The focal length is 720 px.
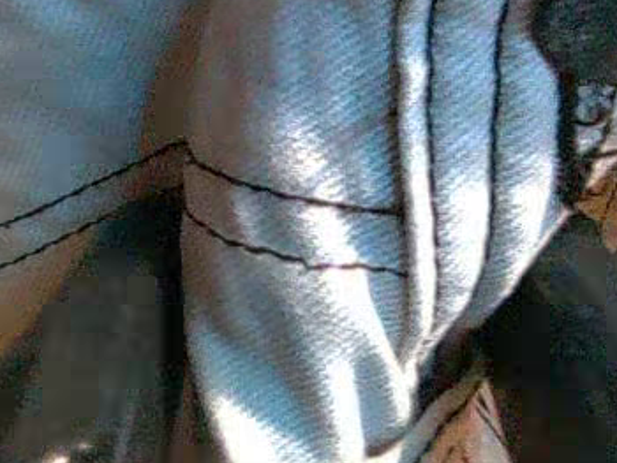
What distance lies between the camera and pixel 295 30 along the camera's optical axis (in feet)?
0.199

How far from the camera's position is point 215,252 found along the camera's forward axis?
0.227ft

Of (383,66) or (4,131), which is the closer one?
(383,66)

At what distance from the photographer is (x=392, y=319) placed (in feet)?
0.227

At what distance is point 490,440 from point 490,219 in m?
0.030

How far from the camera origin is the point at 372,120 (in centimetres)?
6.1

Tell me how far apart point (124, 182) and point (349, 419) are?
41 millimetres

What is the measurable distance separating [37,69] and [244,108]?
32 mm

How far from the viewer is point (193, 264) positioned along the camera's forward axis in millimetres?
73

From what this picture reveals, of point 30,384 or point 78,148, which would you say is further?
point 78,148

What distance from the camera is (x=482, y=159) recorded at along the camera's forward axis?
0.063 meters

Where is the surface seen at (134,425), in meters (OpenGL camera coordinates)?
(-0.015, -0.017, -0.063)

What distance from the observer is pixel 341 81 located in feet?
0.199

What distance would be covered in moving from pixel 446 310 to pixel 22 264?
5.6cm

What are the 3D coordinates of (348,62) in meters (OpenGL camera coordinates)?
(0.003, 0.014, -0.060)

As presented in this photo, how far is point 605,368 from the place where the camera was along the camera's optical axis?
6.5 centimetres

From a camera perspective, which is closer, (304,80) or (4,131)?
(304,80)

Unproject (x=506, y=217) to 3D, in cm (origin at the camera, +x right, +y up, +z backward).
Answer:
(1.8, 0.1, -6.6)

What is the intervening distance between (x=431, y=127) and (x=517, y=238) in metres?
0.015

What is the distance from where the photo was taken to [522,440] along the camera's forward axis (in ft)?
0.245

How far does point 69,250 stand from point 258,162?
0.039 meters
